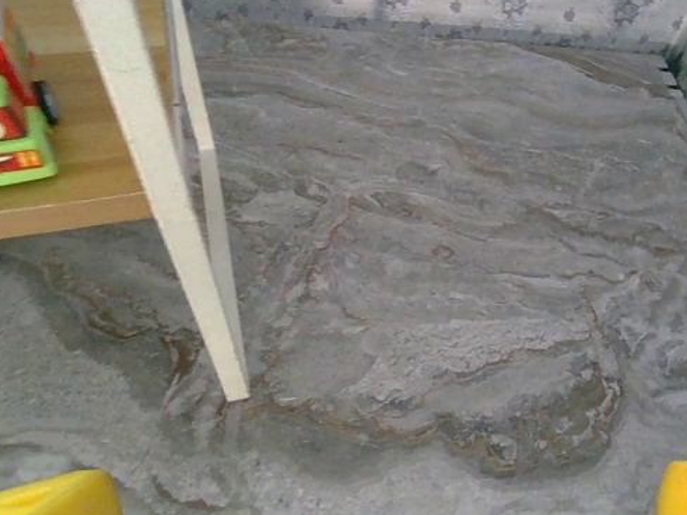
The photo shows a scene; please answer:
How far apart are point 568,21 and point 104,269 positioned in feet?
1.616

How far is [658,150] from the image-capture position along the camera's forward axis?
0.447m

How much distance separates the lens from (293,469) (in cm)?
27.9

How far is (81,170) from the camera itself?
0.177 m

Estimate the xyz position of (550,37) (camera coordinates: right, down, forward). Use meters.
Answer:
(0.215, -0.229, 0.562)

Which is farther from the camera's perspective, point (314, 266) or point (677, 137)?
point (677, 137)

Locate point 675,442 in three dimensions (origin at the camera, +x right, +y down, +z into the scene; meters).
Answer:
(0.189, 0.106, 0.292)

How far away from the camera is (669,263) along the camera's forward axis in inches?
14.63

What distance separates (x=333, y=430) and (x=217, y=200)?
183 millimetres

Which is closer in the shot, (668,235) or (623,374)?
(623,374)

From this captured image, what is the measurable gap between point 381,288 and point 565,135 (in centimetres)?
22.9

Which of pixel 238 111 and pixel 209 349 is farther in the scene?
pixel 238 111

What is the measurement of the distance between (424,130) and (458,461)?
10.52 inches

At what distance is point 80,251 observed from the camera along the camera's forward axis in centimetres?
36.0

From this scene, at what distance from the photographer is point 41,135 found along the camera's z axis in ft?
0.544

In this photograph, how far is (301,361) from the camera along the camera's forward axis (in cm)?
31.7

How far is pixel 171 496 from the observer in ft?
0.886

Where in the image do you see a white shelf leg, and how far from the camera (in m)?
[146, 160], 0.157 m
